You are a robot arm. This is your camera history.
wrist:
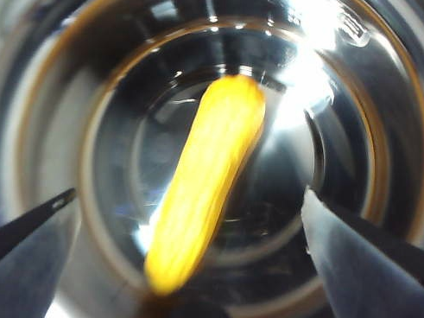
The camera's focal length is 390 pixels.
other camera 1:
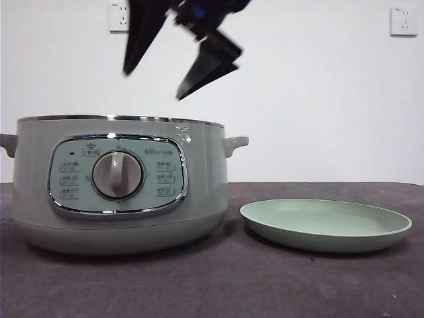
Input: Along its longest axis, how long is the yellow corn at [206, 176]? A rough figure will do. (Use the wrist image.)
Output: ~5 in
